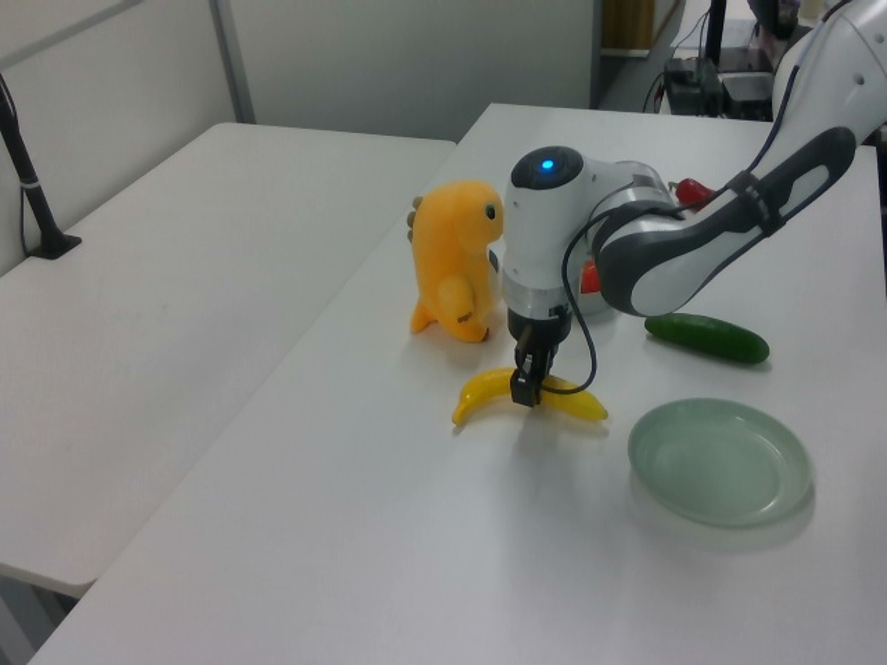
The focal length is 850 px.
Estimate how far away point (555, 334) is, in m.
0.96
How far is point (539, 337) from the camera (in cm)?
95.5
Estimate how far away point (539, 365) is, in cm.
100.5
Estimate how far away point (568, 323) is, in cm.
96.7
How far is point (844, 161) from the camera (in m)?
0.77
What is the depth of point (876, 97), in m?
0.76
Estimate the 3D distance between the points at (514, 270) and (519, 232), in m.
0.06
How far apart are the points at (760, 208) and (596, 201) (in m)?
0.16
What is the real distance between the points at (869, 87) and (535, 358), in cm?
43.3
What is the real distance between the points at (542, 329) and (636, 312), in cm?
15.0
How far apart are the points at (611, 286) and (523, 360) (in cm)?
20.5
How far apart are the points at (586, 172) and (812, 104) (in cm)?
20.8
